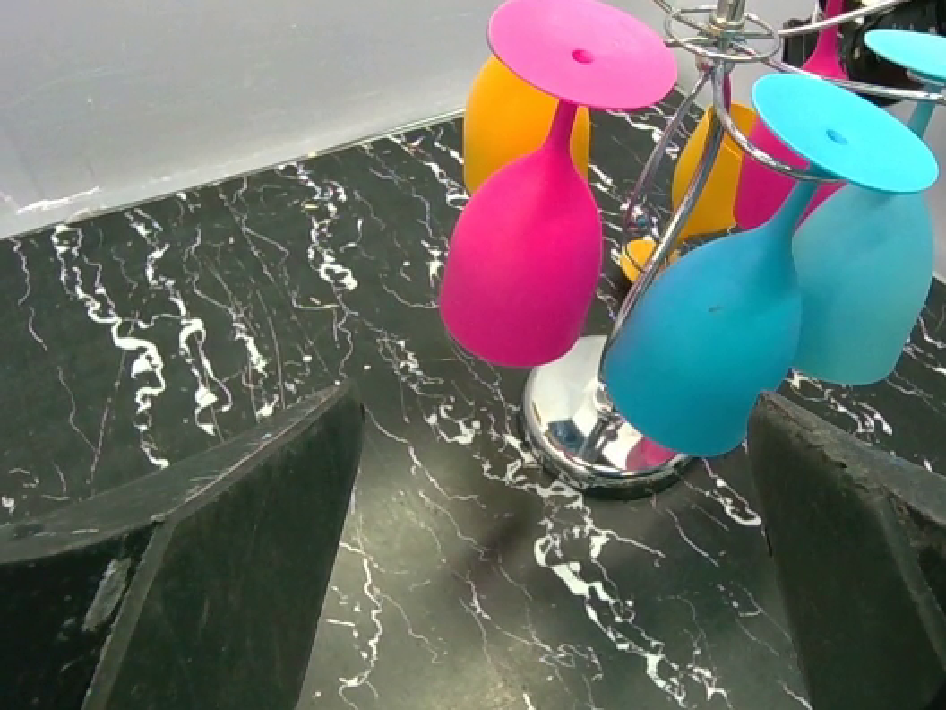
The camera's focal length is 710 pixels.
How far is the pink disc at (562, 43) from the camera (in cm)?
27.4
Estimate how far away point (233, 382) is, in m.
0.541
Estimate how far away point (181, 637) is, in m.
0.080
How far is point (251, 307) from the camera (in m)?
0.594
